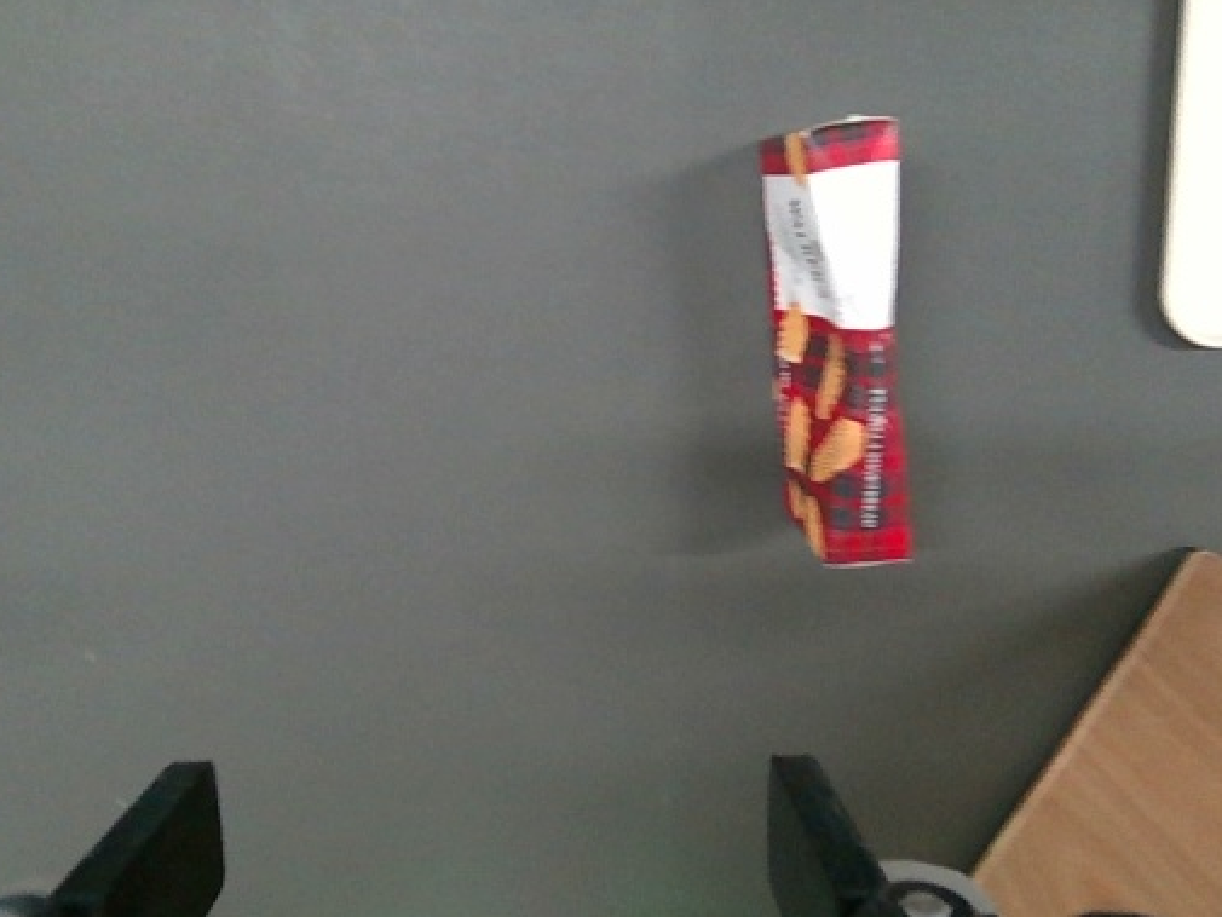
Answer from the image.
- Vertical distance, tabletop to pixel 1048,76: 0 millimetres.
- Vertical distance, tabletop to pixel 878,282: 103 millimetres.
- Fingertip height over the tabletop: 399 millimetres.
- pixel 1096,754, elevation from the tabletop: 37 millimetres.
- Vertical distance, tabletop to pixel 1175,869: 122 millimetres.
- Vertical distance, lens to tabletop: 541 millimetres.
